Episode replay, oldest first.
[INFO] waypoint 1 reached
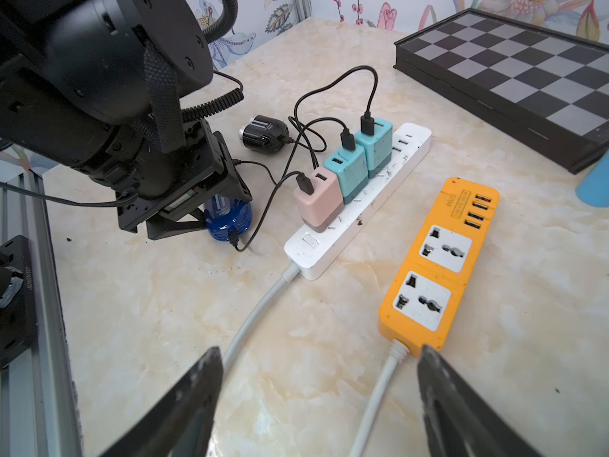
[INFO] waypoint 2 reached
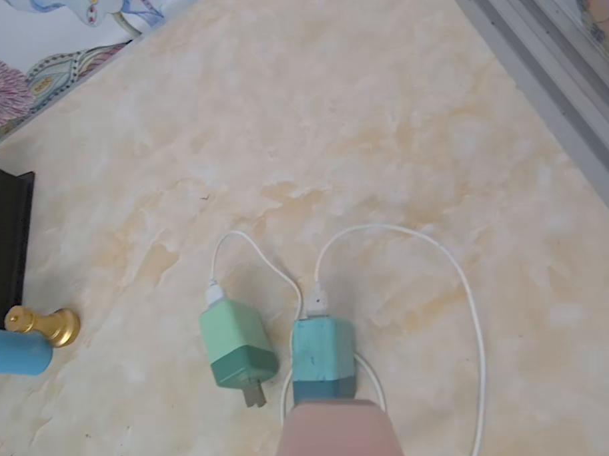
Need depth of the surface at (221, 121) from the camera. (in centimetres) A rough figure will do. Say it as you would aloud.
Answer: Thirty-eight centimetres
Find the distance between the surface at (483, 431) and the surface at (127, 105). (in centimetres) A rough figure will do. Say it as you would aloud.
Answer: Thirty-nine centimetres
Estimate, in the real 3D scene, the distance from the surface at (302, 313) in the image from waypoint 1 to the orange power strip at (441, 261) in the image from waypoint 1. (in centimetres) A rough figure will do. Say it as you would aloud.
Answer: Thirteen centimetres
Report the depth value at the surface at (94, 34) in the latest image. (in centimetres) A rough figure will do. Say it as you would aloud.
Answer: Forty-eight centimetres
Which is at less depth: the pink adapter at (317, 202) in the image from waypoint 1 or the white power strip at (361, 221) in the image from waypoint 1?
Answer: The pink adapter
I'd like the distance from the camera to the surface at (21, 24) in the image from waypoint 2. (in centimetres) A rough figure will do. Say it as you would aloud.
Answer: Forty-five centimetres
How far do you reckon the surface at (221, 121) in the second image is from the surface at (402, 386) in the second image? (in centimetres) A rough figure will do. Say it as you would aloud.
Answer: Twenty-five centimetres
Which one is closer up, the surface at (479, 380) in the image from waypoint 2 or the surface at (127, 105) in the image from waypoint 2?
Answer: The surface at (479, 380) in the image from waypoint 2
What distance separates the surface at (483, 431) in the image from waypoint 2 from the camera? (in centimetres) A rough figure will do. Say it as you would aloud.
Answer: Twenty-three centimetres
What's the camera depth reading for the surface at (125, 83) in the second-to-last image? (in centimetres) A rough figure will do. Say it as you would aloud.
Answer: Twelve centimetres
